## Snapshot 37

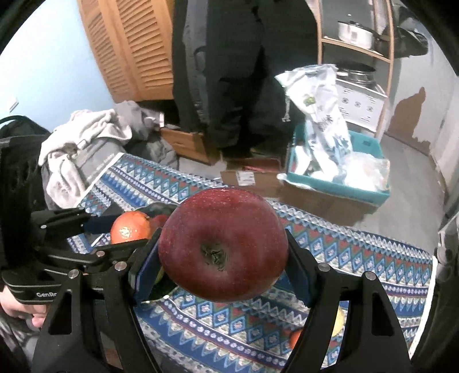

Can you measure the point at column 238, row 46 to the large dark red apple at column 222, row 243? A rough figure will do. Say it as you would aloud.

fifty-two centimetres

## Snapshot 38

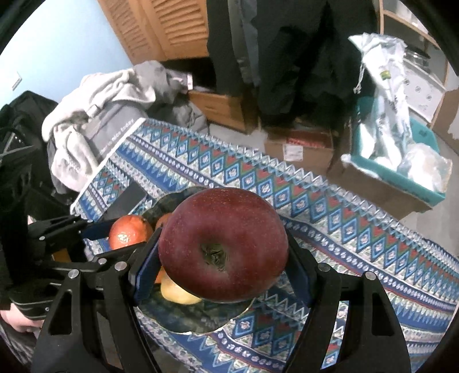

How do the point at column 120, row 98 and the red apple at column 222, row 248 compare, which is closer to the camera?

the red apple at column 222, row 248

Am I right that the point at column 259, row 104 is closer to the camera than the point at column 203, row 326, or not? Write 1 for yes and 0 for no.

0

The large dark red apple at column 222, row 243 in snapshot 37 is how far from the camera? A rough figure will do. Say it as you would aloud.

seven centimetres

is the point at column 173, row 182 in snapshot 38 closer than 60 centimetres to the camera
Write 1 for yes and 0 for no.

1

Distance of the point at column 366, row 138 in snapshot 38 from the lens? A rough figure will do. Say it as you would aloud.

thirty-four centimetres

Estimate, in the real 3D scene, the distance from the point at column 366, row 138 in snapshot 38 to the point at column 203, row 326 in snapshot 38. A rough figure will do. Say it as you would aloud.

fifty-six centimetres

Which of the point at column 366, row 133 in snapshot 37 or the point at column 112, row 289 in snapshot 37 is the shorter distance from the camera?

the point at column 112, row 289 in snapshot 37

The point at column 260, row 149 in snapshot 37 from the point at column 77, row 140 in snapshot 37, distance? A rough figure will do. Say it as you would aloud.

eighty-four centimetres

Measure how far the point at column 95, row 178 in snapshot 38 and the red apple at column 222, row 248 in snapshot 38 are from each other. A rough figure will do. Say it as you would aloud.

fifty-three centimetres

